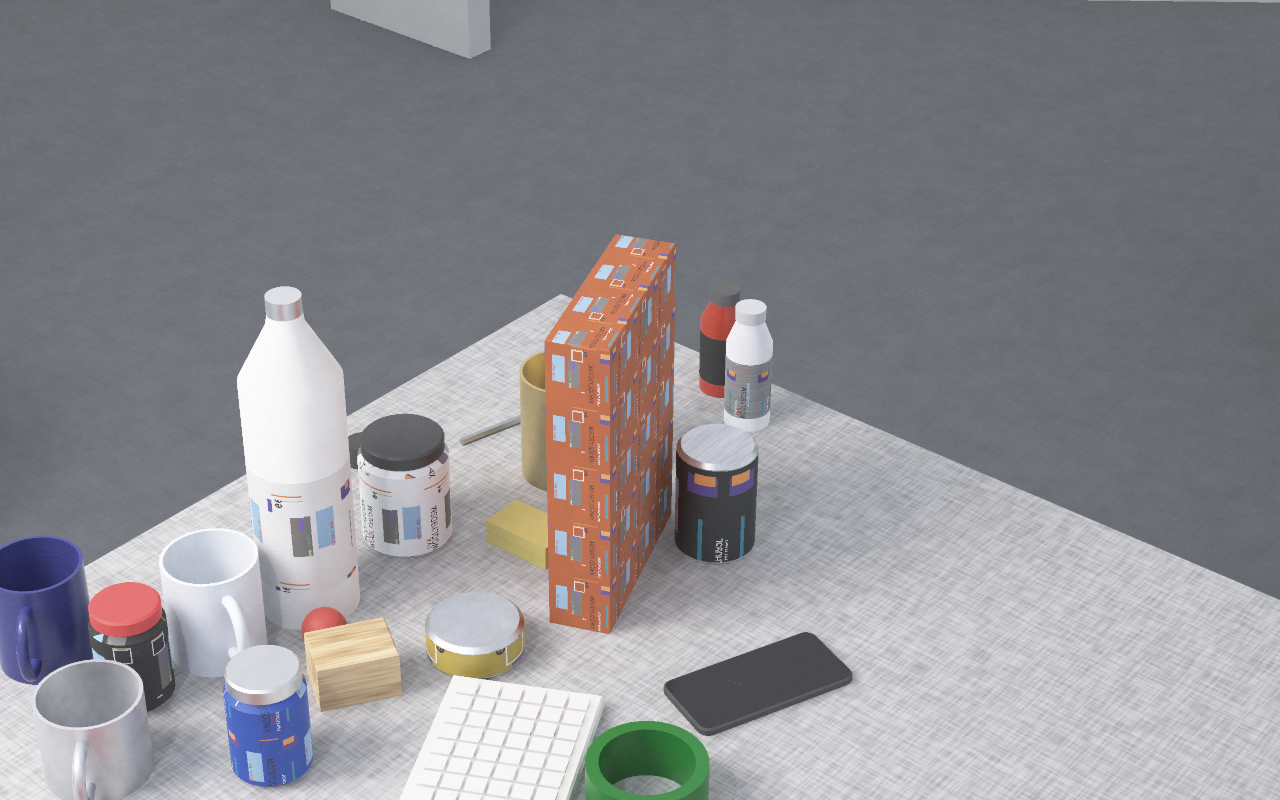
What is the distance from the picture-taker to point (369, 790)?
1770mm

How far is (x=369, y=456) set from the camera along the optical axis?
6.507 feet

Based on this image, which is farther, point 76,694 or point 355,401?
point 355,401

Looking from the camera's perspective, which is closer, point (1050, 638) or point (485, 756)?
point (485, 756)

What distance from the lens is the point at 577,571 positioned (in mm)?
1913

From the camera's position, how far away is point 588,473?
73.04 inches

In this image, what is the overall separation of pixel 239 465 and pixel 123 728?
184.5 centimetres

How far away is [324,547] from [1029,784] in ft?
2.04

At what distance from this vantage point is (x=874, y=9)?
16.942 feet

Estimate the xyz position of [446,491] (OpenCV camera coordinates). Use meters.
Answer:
(-0.176, 0.083, 2.019)

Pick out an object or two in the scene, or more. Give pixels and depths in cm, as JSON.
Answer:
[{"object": "mug", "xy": [44, 614], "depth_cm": 184.1}, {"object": "can", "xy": [716, 493], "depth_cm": 198.1}]

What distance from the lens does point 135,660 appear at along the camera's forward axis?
1.81 m

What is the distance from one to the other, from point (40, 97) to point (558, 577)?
10.330 ft

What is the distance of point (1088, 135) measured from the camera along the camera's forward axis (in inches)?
181.21

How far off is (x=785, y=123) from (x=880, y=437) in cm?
251.0

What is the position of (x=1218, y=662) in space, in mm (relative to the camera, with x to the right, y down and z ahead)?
(498, 226, 1914)

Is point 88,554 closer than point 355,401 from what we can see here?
Yes

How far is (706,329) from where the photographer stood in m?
2.23
